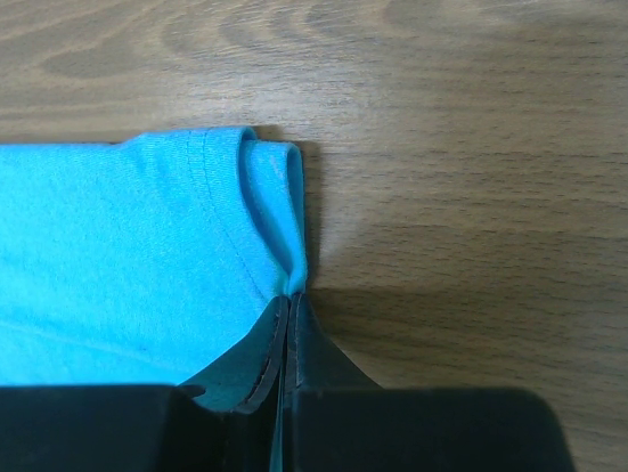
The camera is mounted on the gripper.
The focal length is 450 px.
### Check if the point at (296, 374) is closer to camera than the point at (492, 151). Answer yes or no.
yes

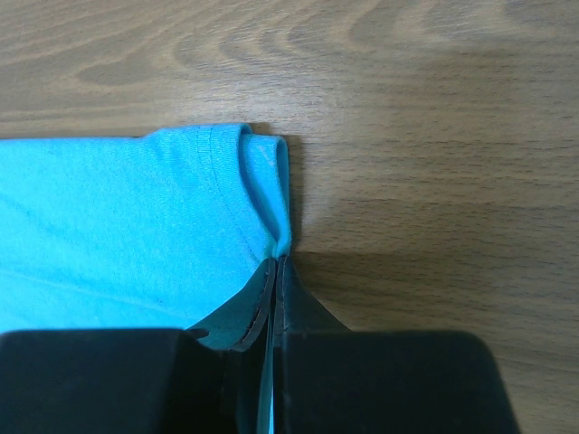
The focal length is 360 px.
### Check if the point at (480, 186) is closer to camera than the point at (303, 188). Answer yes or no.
yes

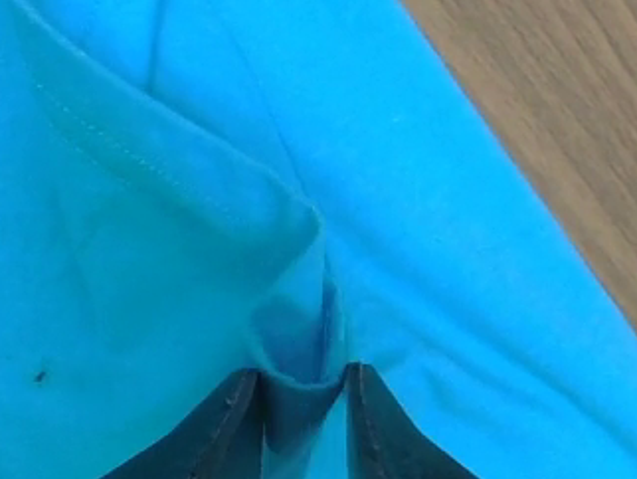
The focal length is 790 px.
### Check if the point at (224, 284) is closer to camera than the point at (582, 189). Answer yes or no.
yes

